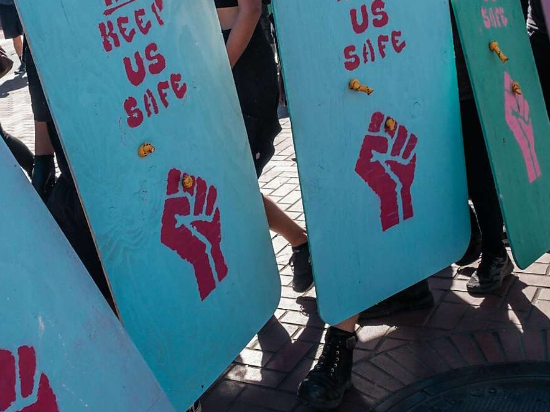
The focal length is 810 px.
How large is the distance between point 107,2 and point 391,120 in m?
1.04

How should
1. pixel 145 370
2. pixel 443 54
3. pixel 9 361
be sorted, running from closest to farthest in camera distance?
1. pixel 9 361
2. pixel 145 370
3. pixel 443 54

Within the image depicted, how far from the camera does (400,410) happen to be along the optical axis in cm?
278

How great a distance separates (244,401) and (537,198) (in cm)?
132

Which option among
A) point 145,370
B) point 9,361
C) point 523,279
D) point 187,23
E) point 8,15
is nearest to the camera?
point 9,361

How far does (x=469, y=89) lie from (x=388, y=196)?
23.4 inches

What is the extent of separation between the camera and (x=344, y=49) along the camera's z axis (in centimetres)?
248

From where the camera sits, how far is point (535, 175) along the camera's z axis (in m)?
3.17

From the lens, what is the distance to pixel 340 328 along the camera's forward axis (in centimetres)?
282

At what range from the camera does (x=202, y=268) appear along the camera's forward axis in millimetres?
2408

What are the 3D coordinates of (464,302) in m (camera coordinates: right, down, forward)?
(0.76, 0.38, 3.47)

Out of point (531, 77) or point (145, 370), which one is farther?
point (531, 77)

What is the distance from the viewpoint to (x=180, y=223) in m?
2.32

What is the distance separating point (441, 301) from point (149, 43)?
1860 millimetres

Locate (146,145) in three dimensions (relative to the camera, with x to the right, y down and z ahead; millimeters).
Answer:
(-350, -165, 2176)

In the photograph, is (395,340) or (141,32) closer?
(141,32)

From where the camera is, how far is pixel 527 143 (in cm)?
312

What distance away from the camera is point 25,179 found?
1.62 meters

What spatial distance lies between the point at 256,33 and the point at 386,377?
4.57 ft

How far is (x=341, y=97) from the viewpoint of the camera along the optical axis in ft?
8.20

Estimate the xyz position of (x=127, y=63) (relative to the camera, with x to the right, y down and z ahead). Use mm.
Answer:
(-392, -382, 2115)

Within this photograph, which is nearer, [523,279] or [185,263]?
[185,263]

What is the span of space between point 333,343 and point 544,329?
0.88 metres
